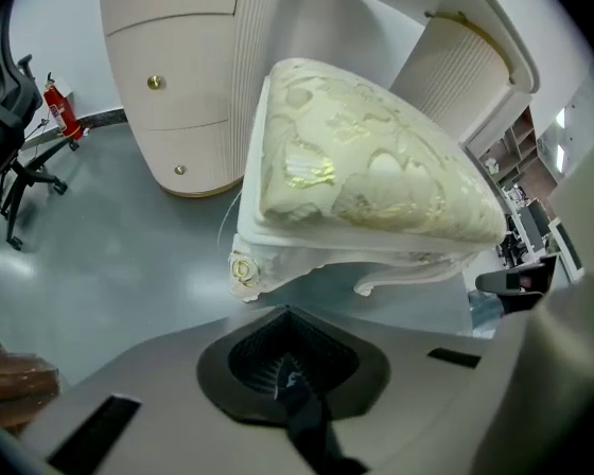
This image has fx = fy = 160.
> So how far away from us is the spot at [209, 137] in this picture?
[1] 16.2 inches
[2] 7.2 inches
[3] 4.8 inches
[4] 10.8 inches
4
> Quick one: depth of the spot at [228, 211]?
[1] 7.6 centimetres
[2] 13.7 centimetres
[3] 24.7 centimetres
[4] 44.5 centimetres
4
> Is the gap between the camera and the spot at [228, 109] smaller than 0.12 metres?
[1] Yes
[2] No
2
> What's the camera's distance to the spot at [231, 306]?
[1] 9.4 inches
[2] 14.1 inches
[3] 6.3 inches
2
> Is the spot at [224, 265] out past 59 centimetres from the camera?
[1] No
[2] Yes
1
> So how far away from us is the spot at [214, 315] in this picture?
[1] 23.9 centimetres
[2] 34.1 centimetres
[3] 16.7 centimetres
2
